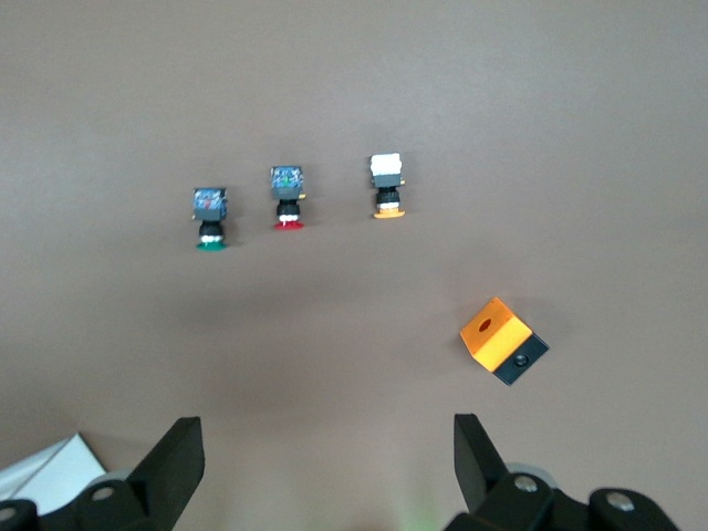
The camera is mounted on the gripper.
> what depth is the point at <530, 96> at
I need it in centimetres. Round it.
51 centimetres.
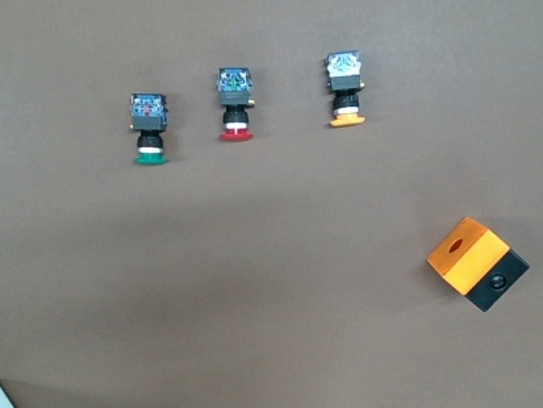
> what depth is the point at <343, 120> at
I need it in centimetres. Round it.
57 centimetres.
